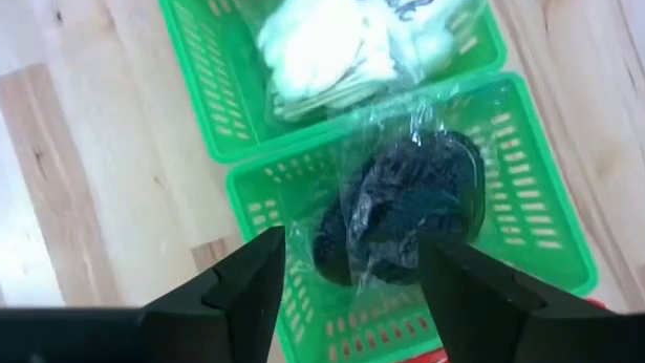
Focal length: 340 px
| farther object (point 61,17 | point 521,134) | point 61,17 |
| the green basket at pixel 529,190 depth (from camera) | 7.0 inches |
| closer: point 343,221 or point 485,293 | point 485,293 |
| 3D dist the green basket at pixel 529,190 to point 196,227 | 7.7 inches |
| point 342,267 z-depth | 7.0 inches |
